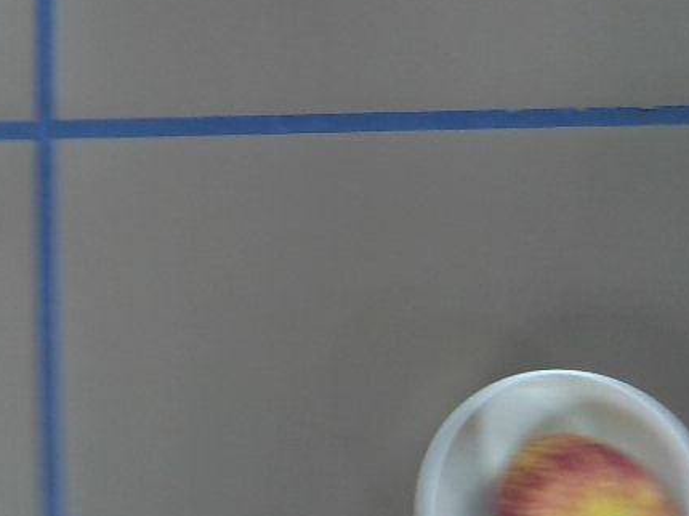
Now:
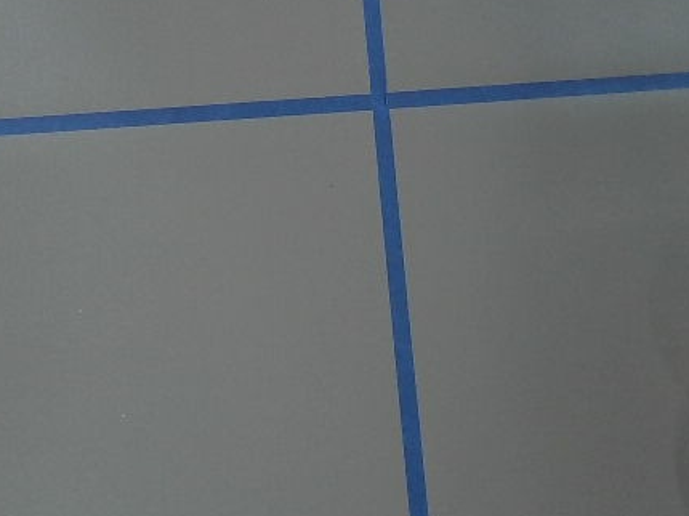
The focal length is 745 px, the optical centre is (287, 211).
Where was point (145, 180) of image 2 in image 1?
out of view
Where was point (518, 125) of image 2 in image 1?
[196, 166]
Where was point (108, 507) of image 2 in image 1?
out of view
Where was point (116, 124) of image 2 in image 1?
out of view
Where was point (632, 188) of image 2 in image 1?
[318, 247]
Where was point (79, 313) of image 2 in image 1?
out of view
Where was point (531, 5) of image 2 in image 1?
[228, 23]
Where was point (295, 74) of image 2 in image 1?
out of view
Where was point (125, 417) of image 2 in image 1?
out of view
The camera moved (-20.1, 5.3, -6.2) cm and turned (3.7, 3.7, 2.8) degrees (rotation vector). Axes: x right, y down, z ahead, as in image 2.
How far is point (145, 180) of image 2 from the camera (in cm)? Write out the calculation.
In image 1: out of view, so can't triangulate
Estimated depth ≈ 42.2 cm
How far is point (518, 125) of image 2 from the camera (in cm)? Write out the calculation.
In image 1: (196, 166)
Lens distortion: small
Corrected for the turn = (196, 166) rotated by (-3.7, -3.7, -2.8) degrees = (146, 220)
Disparity in x = 146 − 518 = -372 px
Pixels from centre = 146 − 287 = -141 px
Depth = (focal length × move right − pixels from centre × move ahead) ÷ disparity = (745 × (-20.1) − (-141) × (-6.2)) ÷ (-372) = (-14974.5 − 874.2) ÷ (-372) = -15848.7 ÷ (-372) = 42.6 cm
